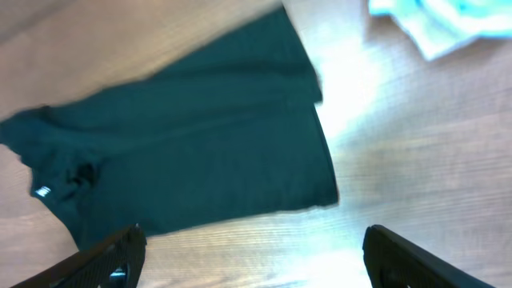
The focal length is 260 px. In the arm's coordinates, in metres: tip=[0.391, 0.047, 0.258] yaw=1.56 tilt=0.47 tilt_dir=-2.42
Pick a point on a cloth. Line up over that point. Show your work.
Cloth: at (458, 14)
Where the gripper would land: (319, 153)
Error right in the picture ≈ 0.119 m
Error up in the picture ≈ 0.132 m
Picture right, in the arm's axes = (cos(yaw), sin(yaw)) = (cos(1.56), sin(1.56)) = (0.011, 1.000)
Picture up, in the arm's axes = (-sin(yaw), cos(yaw)) = (-1.000, 0.011)
Move = error right · picture right + error up · picture up = 0.119 · (0.011, 1.000) + 0.132 · (-1.000, 0.011) = (-0.131, 0.120) m
New position = tip + move = (0.391, 0.047) + (-0.131, 0.120) = (0.260, 0.167) m
Distance to move = √((-0.131)² + 0.120²) = 0.178 m
Already lined up (within 0.02 m)? 0.178 ≥ 0.02, so no
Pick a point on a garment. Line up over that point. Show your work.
Garment: at (189, 149)
Where the gripper would land: (319, 153)
Error right in the picture ≈ -0.202 m
Error up in the picture ≈ -0.002 m
Picture right, in the arm's axes = (cos(yaw), sin(yaw)) = (cos(1.56), sin(1.56)) = (0.011, 1.000)
Picture up, in the arm's axes = (-sin(yaw), cos(yaw)) = (-1.000, 0.011)
Move = error right · picture right + error up · picture up = -0.202 · (0.011, 1.000) + (-0.002) · (-1.000, 0.011) = (0.000, -0.202) m
New position = tip + move = (0.391, 0.047) + (0.000, -0.202) = (0.391, -0.155) m
Distance to move = √(0.000² + (-0.202)²) = 0.202 m
Already lined up (within 0.02 m)? 0.202 ≥ 0.02, so no
